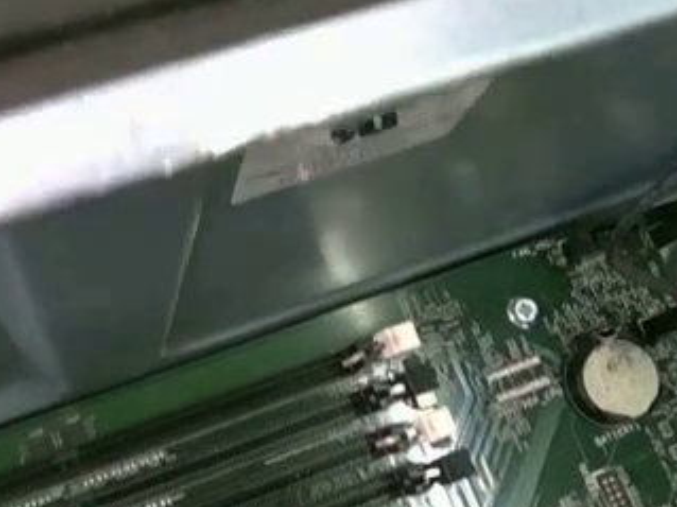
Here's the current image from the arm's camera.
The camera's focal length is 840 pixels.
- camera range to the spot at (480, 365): 21.4 cm
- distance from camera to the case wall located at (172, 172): 5.3 cm
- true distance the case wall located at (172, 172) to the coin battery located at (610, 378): 18.2 cm
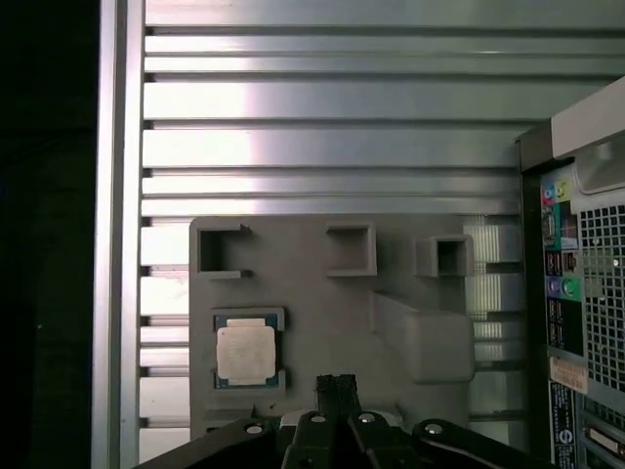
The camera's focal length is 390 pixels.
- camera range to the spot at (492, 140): 31.6 cm
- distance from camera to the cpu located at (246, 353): 28.2 cm
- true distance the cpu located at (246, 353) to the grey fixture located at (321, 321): 6.1 cm
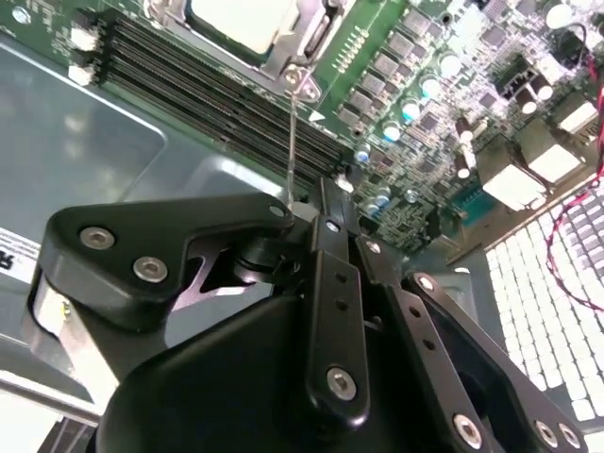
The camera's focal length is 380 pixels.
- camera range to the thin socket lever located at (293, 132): 20.0 cm
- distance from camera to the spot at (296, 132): 20.6 cm
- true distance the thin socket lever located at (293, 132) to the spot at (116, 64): 9.9 cm
